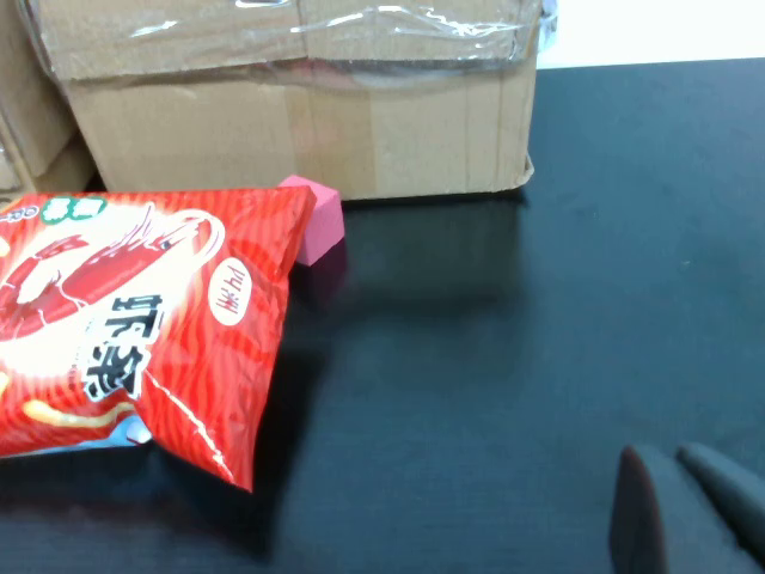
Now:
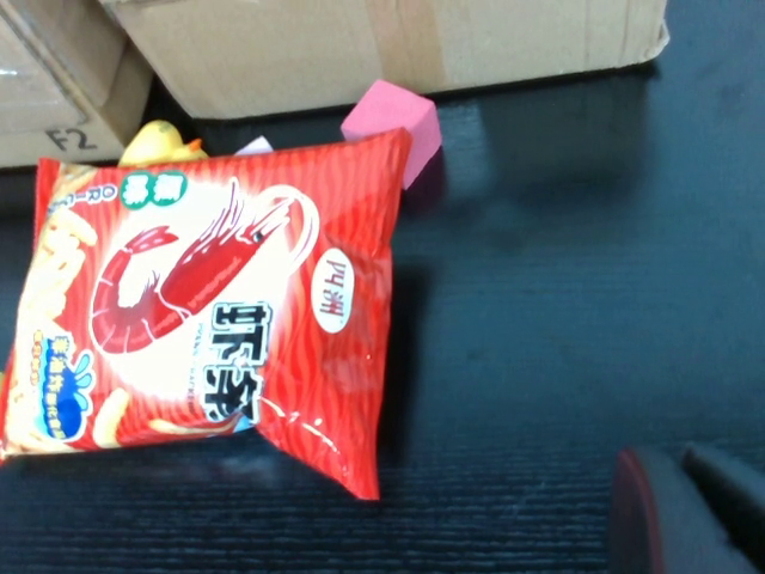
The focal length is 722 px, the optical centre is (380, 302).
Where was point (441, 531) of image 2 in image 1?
[313, 540]
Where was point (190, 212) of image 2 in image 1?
[104, 226]
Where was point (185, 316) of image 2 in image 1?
[82, 305]
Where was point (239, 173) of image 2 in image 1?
[157, 199]
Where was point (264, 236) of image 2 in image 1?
[172, 244]
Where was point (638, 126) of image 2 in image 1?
[510, 230]
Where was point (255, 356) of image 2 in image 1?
[145, 335]
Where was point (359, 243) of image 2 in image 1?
[260, 263]
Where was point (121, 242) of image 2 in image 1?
[32, 251]
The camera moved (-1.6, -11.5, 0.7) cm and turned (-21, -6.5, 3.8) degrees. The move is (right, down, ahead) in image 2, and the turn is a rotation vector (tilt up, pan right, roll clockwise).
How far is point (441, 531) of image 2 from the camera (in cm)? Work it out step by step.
In image 1: (313, 540)
Lens distortion: small
Corrected for the turn = (313, 540) rotated by (21, 6.5, -3.8) degrees = (404, 268)
Parallax in y = 268 - 531 = -263 px
Pixels from centre = 268 - 302 = -34 px
Depth = (focal length × move down - pixels from centre × move ahead) / parallax = (722 × (-11.5) - (-34) × 0.7) / (-263) = (-8303 - (-23.8)) / (-263) = -8279.2 / (-263) = 31.5 cm
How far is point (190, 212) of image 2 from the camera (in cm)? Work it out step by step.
In image 1: (104, 226)
Lens distortion: small
Corrected for the turn = (104, 226) rotated by (21, 6.5, -3.8) degrees = (157, -39)
Parallax in y = -39 - 212 = -251 px
Pixels from centre = -39 - 302 = -341 px
Depth = (focal length × move down - pixels from centre × move ahead) / parallax = (722 × (-11.5) - (-341) × 0.7) / (-251) = (-8303 - (-238.7)) / (-251) = -8064.3 / (-251) = 32.1 cm
